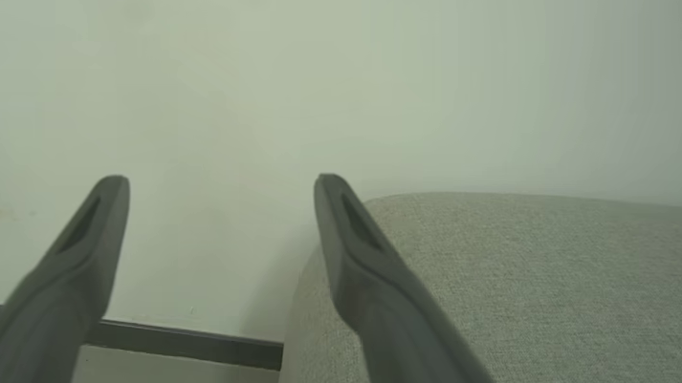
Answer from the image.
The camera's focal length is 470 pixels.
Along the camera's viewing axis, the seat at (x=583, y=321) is 28.4 cm out.
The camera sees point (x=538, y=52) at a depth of 42.0 cm.
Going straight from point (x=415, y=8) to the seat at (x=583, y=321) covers 25.5 cm.
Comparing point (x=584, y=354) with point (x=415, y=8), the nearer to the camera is point (x=584, y=354).
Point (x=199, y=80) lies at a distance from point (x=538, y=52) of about 28.8 cm.
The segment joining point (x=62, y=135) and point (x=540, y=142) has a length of 46.1 cm.
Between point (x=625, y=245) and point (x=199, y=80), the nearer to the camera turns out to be point (x=625, y=245).
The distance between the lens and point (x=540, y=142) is 46.2 cm.
